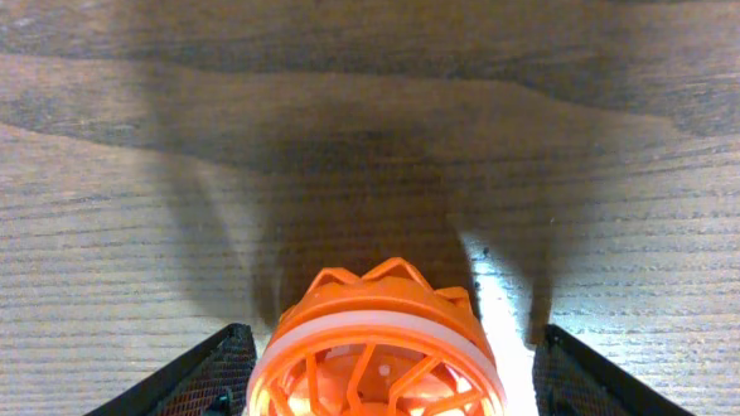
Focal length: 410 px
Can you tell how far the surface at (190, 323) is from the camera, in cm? 10.3 centimeters from the camera.
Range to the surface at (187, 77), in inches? Its depth is about 3.1 inches.
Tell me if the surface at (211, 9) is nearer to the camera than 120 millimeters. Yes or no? Yes.
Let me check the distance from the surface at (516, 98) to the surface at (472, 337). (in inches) Best guess: 1.8 inches.
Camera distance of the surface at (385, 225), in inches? Depth: 3.4 inches.
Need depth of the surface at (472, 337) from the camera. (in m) Looks like 0.076 meters.
